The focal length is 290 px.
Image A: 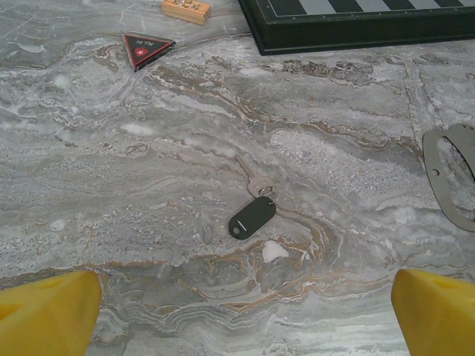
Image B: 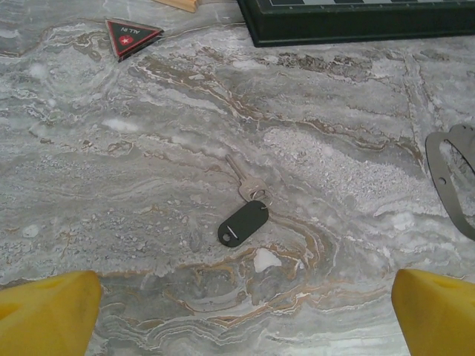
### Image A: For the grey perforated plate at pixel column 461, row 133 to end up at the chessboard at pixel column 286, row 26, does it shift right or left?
left

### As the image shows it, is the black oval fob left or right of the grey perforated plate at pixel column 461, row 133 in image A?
left

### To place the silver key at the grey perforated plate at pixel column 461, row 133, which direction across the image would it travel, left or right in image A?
right

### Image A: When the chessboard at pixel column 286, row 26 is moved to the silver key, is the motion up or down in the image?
down

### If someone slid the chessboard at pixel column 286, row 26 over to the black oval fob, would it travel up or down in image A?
down

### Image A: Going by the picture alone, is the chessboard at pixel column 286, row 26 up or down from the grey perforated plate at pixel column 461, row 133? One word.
up

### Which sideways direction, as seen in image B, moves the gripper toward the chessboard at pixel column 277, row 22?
right

